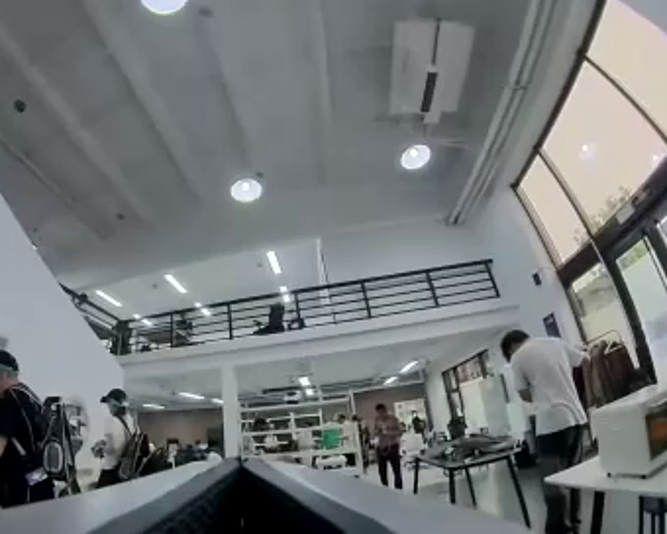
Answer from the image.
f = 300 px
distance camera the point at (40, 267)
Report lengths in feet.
approx. 5.8 feet
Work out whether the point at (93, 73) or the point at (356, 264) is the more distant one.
the point at (356, 264)
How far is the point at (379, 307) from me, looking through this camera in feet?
approx. 16.4 feet
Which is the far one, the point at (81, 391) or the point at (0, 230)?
the point at (81, 391)
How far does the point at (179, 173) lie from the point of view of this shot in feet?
approx. 16.8 feet
